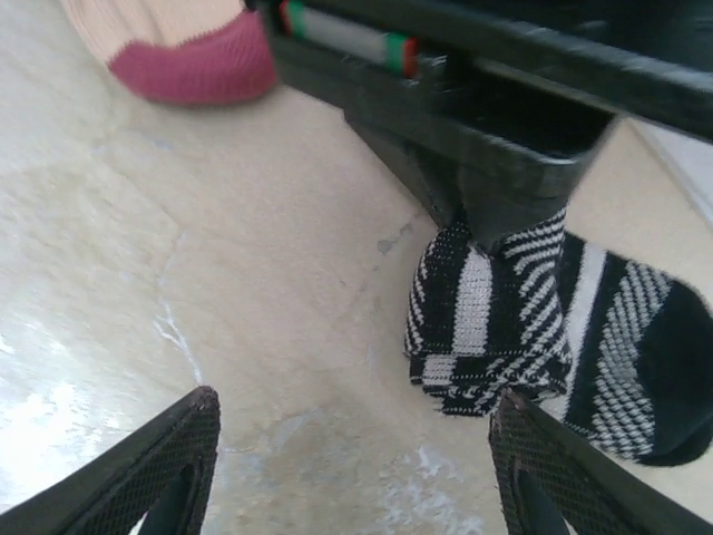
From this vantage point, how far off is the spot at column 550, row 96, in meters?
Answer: 0.073 m.
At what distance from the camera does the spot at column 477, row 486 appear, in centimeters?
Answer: 15.8 cm.
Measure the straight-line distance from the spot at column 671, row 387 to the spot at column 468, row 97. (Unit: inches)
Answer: 6.2 in.
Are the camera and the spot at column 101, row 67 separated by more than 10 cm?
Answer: Yes.
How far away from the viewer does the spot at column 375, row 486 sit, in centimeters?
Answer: 15.1 cm.
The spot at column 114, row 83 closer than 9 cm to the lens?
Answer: No.
